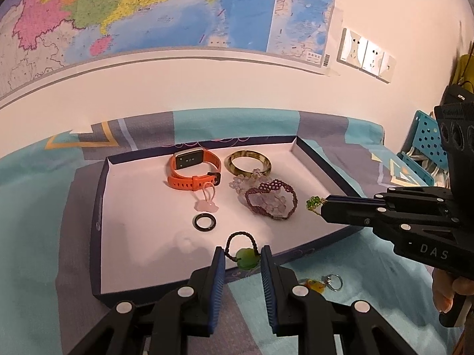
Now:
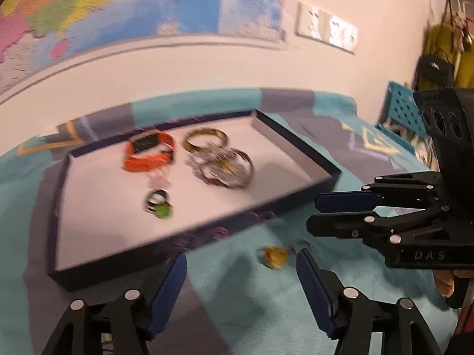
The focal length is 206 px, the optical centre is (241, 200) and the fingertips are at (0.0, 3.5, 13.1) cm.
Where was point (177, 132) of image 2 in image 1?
[221, 151]
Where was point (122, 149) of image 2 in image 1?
[164, 162]
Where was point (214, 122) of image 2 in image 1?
[256, 145]
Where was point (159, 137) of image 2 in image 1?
[204, 156]
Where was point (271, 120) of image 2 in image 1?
[311, 150]
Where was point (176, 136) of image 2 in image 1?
[221, 156]
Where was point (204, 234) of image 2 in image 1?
[254, 267]
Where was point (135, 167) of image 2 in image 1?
[180, 185]
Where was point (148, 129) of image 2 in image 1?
[193, 145]
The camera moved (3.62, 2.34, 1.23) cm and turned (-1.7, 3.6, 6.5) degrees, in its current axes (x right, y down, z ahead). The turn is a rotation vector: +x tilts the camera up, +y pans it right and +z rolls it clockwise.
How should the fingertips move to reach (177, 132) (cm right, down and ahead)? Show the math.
Match in image 1: (221, 151)
Lens distortion: too large to triangulate
Estimated depth ≈ 27.1 cm
Right of the camera ≈ -9.1 cm
Down from the camera ≈ -9.7 cm
Offset = (right, down, depth) - fingertips = (-9.1, -9.7, 27.1) - (0.0, 3.5, 13.1) = (-9.1, -13.2, 14.0) cm
Is that point where the fingertips would close? no
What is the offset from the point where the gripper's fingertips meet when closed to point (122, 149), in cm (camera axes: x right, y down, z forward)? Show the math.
Match in image 1: (164, 162)
Lens distortion: too large to triangulate
Estimated depth ≈ 23.9 cm
Right of the camera ≈ -16.2 cm
Down from the camera ≈ -7.0 cm
Offset = (right, down, depth) - fingertips = (-16.2, -7.0, 23.9) - (0.0, 3.5, 13.1) = (-16.2, -10.5, 10.8) cm
Is that point where the fingertips would close? no
